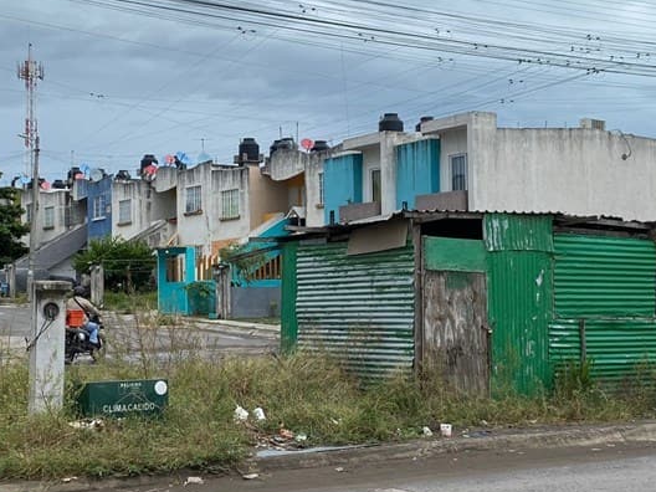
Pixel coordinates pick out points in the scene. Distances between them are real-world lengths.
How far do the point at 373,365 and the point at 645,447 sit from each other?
349 cm

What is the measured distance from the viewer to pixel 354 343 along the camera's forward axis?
1371 cm

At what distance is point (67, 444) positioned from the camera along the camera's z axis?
9.58 metres

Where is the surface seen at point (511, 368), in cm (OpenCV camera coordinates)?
(236, 157, 1327)

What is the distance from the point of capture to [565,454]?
11.3 meters

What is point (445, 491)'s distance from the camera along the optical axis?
893 cm

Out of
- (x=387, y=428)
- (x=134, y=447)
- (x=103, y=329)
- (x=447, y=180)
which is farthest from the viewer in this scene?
(x=447, y=180)

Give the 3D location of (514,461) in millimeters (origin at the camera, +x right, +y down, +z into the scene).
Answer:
(1934, 2229, 10704)

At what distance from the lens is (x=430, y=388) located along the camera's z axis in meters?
12.6

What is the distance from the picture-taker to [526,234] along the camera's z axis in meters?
13.6

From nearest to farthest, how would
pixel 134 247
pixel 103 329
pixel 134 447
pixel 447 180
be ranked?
pixel 134 447, pixel 103 329, pixel 447 180, pixel 134 247

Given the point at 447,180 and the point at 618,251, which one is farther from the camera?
the point at 447,180

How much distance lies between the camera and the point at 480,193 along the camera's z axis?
36495mm

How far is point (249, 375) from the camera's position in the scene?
40.7 ft

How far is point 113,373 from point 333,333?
364cm

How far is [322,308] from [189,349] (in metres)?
2.85

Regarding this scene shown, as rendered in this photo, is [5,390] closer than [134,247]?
Yes

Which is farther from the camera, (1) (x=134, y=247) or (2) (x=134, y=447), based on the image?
(1) (x=134, y=247)

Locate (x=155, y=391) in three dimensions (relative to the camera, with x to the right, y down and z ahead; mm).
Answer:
(-1751, 1484, 10466)

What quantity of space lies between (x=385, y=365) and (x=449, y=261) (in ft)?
5.14

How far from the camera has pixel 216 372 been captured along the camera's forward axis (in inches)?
479

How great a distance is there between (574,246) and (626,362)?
184 centimetres

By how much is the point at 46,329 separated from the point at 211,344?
3028 mm
